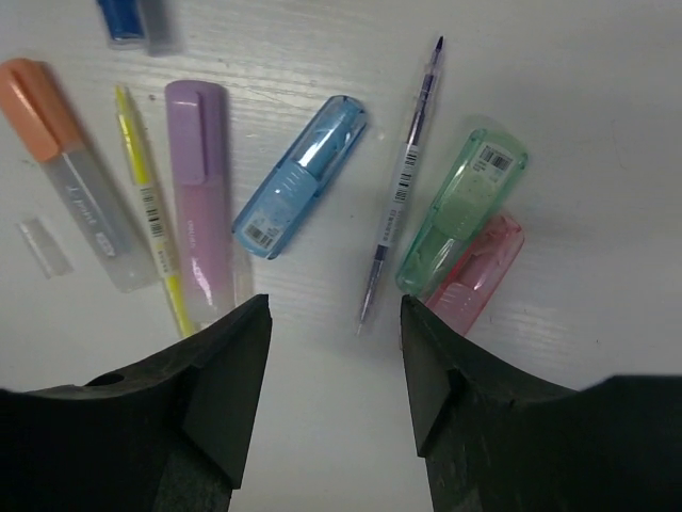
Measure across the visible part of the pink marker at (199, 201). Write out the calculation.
True size ≈ 2.3 cm
Endpoints: (176, 202), (226, 200)
Size in the image = √((226 − 176)² + (202 − 200)²) = 50 px
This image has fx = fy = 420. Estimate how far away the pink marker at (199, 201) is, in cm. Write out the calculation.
Depth = focal length × true size / size in the image = 420 × 2.3 / 50 = 19.3 cm
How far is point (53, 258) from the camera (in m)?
0.226
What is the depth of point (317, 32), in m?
0.180
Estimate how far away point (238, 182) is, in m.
0.204
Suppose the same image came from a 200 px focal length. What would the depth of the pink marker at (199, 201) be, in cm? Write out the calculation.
Depth = focal length × true size / size in the image = 200 × 2.3 / 50 = 9.2 cm
